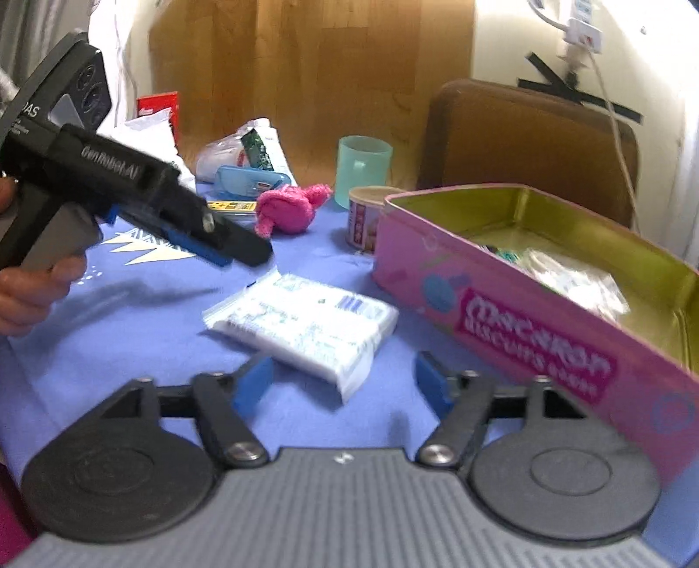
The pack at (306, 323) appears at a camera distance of 19.5 cm.
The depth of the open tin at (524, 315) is 16.4 cm.
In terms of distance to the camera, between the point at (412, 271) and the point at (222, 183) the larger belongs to the point at (222, 183).
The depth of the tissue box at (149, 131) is 40.6 cm.
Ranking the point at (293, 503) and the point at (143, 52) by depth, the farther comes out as the point at (143, 52).
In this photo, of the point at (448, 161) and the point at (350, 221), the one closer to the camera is the point at (350, 221).
